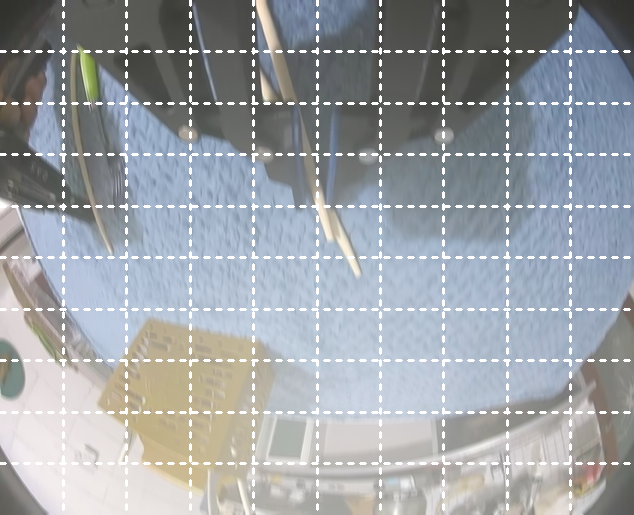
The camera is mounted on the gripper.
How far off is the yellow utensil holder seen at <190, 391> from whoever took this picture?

16.7cm

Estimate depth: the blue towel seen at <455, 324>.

17.4cm

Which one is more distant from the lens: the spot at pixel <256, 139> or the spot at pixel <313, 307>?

The spot at pixel <313, 307>

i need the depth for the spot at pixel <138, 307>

23.0cm

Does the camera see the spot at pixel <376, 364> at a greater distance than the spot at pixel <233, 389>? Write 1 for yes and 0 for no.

1

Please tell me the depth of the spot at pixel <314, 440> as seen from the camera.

96.1cm

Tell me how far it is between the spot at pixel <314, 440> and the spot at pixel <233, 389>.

109.4cm

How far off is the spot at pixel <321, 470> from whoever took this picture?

77.6cm

